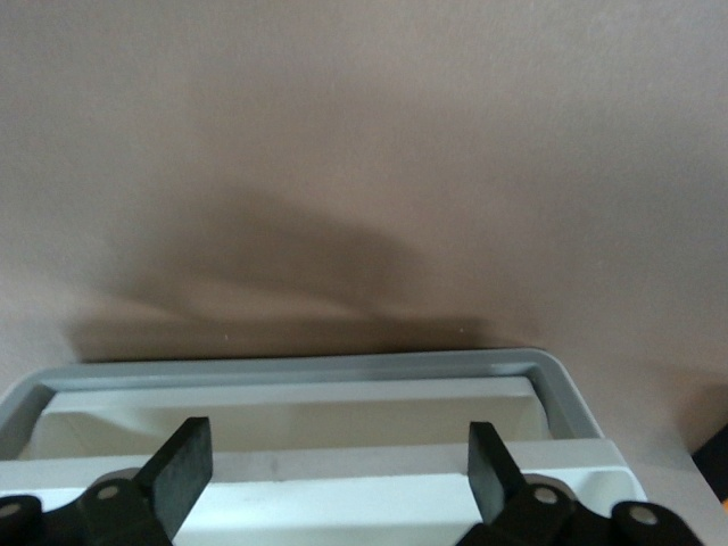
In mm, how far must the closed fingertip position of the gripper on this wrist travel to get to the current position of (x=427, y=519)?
60

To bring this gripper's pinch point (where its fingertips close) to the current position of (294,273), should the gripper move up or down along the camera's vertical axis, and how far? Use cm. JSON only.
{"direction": "up", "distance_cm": 6.4}

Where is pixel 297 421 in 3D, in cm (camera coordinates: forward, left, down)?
(22.8, 3.6, 7.4)

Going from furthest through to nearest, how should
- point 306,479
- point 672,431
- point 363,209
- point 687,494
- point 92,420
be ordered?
point 687,494 > point 672,431 > point 92,420 > point 363,209 > point 306,479

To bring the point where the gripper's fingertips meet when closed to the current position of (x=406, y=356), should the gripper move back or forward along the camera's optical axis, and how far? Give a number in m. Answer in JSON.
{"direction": "forward", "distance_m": 0.070}

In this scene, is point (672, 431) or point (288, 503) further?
point (672, 431)

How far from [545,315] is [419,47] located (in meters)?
0.143

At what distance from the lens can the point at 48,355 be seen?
0.243m

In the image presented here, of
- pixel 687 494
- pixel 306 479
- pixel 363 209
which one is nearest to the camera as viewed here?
pixel 306 479

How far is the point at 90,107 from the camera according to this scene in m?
0.168

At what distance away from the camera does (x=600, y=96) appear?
16.6 centimetres

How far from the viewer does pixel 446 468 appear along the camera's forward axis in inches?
6.42

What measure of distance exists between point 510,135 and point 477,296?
0.079m

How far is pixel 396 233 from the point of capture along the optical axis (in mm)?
199

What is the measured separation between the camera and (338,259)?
20.8 cm

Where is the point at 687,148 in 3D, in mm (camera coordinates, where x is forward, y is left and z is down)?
(177, -130, -52)

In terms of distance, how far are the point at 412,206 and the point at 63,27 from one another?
144 millimetres

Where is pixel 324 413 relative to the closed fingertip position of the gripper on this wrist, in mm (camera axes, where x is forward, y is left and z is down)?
(61, 12, 7)

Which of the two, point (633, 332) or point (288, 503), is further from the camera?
point (633, 332)

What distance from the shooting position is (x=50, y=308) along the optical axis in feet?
0.735

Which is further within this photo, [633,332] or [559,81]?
[633,332]

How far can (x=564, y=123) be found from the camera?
0.563 feet

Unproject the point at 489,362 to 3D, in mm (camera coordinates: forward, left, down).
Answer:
(232, -64, 44)

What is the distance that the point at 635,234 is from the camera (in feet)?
0.654

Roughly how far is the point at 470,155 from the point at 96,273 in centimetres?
18.3

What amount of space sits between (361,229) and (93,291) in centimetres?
13.8

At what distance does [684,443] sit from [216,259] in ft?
1.029
